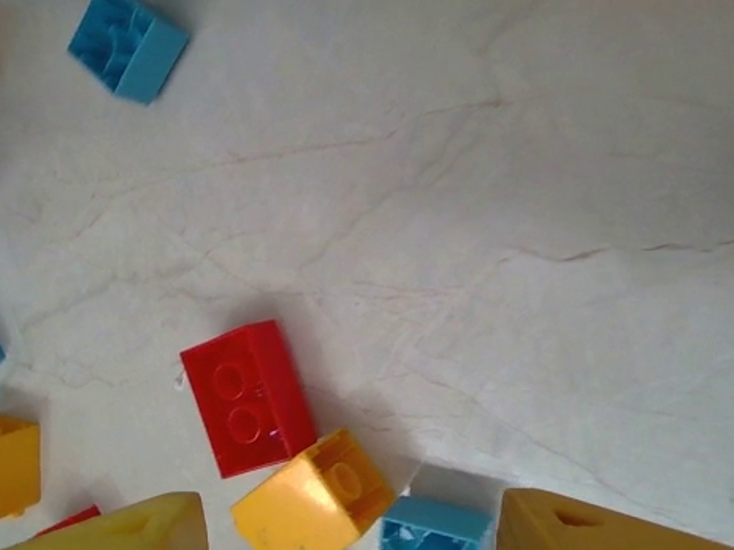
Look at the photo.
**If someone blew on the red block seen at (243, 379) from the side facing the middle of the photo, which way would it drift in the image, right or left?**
left

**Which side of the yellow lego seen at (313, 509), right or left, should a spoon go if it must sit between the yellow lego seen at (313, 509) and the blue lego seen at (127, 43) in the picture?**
left

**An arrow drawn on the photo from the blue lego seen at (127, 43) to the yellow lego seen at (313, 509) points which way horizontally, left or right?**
right

